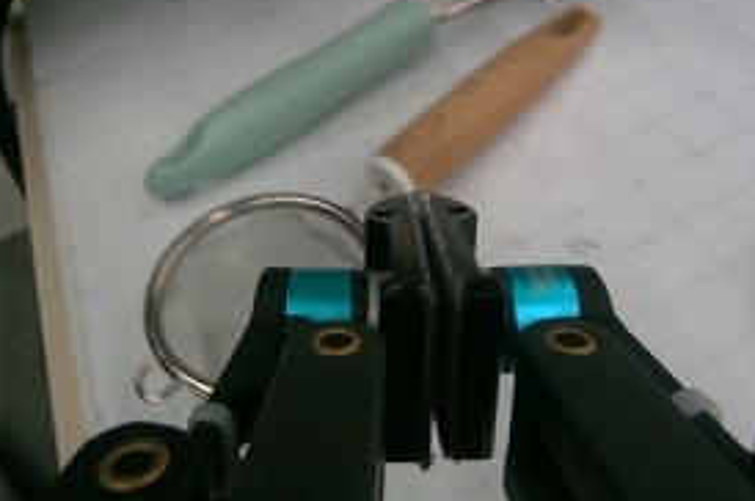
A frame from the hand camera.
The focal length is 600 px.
Measured across, the wooden handle seen at x=447, y=133 comes to 2.1cm.
The real width of the mint-green handle seen at x=282, y=105 is roughly 2.3cm.
Between the wooden handle seen at x=447, y=133 and the mint-green handle seen at x=282, y=105, the one more in the foreground is the wooden handle.
The overall length of the mint-green handle seen at x=282, y=105 works out to 13.0cm.
